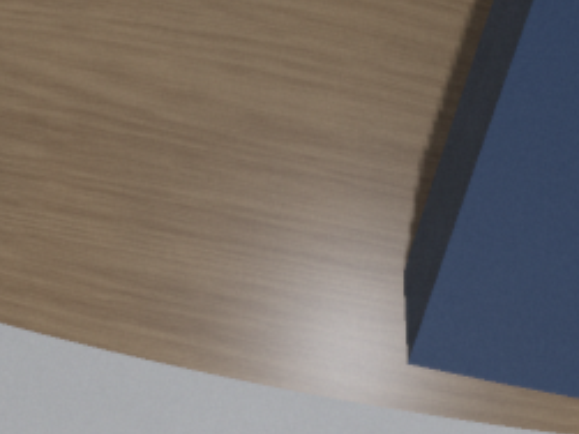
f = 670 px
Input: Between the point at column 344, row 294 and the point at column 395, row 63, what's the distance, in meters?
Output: 0.061
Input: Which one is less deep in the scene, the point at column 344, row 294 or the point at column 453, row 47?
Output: point at column 453, row 47
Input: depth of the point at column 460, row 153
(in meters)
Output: 0.130
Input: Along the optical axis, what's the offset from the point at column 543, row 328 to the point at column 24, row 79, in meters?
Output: 0.038
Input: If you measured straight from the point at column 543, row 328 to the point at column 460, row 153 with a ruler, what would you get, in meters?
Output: 0.039
